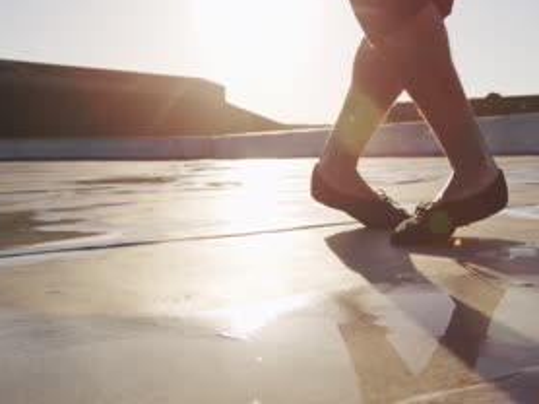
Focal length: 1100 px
what is distance of pixel (365,98) to the camera
(Unit: m) Roughly is fine.

2.5 m

Measure pixel (363,82) to the sneaker near (450,214), straight line. (Unit: m) Roughly is fine.

0.4 m

What's the straight distance from pixel (460,133) over to pixel (365,98) (m)? Roughly is fine.

0.3 m

What's the camera depth reading for the sneaker near (450,214) (m)? Roughly is fine.

2.2 m

Report the depth value at pixel (460,133). (Unit: m) Roughly is fine.

2.3 m

In this picture, how far from the camera is pixel (425,28) (m)? Roughly is fine.

2.2 m

In this image, is pixel (363,82) over 1 m away from the camera? Reply YES or NO.

YES

